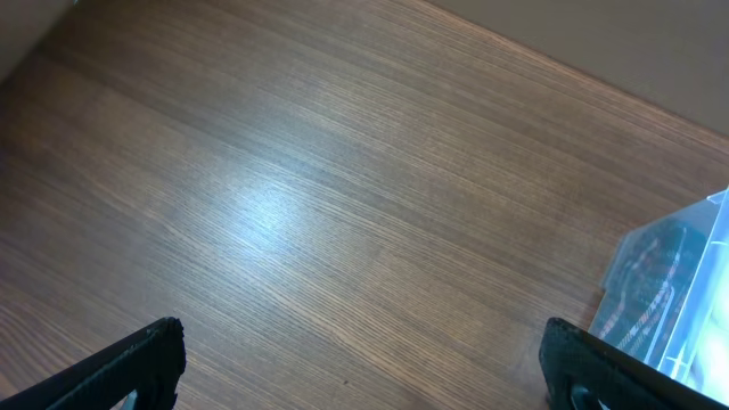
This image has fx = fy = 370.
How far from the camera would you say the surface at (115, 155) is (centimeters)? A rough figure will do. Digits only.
40
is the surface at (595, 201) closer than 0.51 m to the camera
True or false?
True.
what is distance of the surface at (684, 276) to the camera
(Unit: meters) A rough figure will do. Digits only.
0.24
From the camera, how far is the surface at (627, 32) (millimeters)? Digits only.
401
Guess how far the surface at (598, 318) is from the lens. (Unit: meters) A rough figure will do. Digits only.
0.33
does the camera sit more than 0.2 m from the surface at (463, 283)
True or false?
True.
